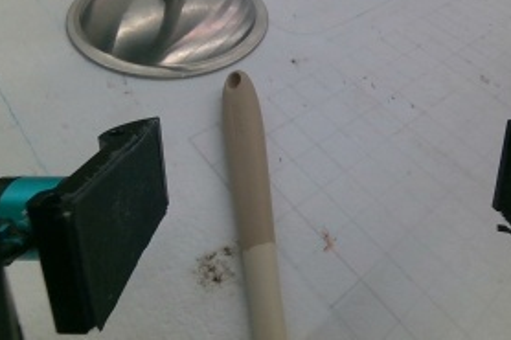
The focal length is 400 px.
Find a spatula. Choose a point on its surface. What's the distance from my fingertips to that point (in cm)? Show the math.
Where the fingertips would meet: pixel (324, 145), depth ≈ 11.4 cm
Spatula: pixel (252, 203), depth ≈ 19.8 cm
Ahead = object depth - fingertip depth = 19.8 - 11.4 = 8.4 cm
Right of the fingertips ≈ -2.8 cm
Down from the fingertips ≈ 3.4 cm
Total distance = √(ahead² + right² + down²) = √(8.4² + (-2.8)² + 3.4²) = 9.5 cm
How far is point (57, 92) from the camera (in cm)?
24.4
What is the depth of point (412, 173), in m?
0.235
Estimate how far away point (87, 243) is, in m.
0.063
